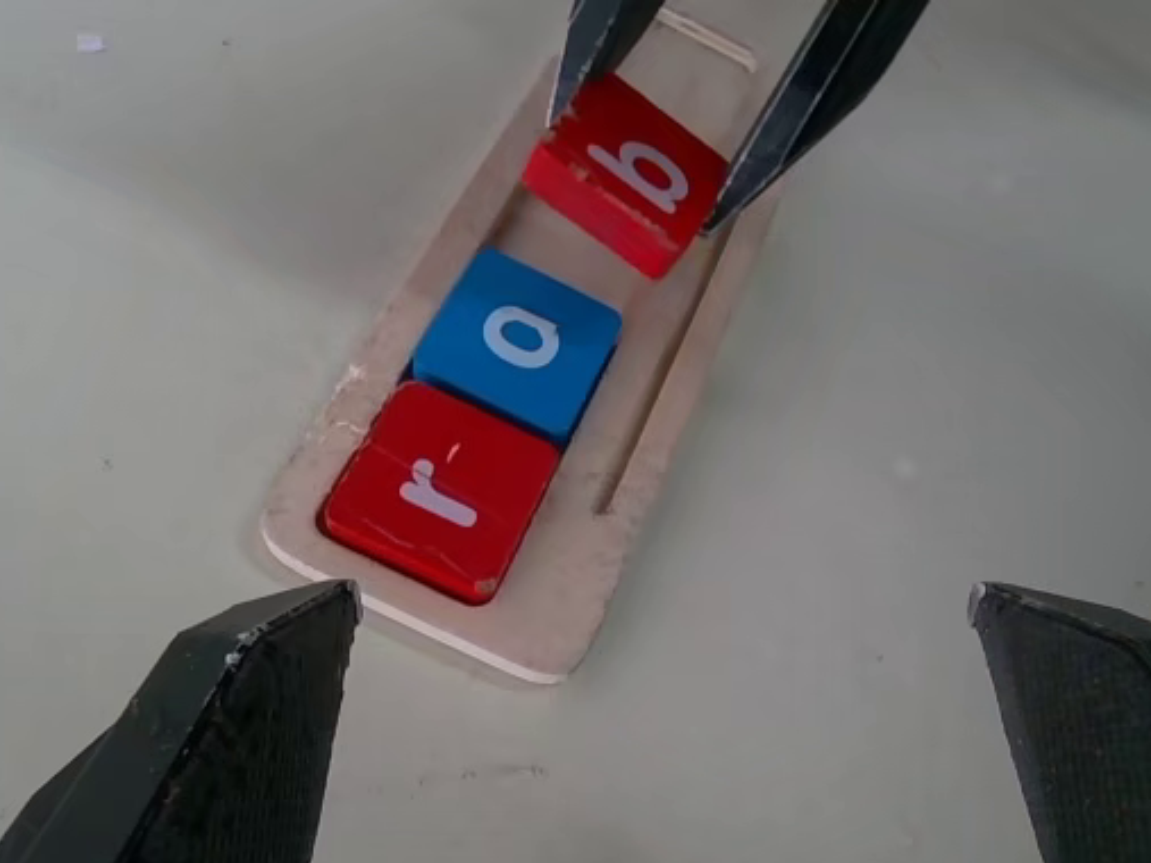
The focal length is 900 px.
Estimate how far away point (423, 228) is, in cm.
18.0
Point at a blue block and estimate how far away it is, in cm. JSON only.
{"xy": [518, 341], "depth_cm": 16.7}
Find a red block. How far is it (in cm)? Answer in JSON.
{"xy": [618, 169], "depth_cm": 16.1}
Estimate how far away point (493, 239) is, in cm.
18.4
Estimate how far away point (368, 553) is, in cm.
15.0
